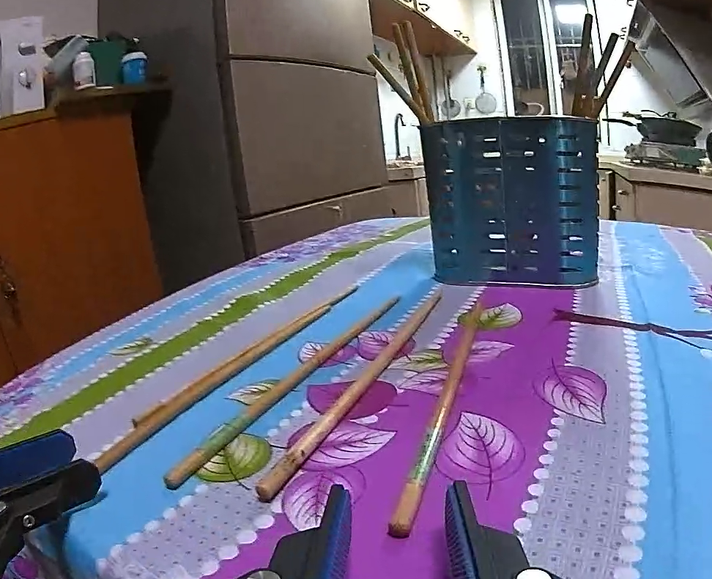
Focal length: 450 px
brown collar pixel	brown collar not found
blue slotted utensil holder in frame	true
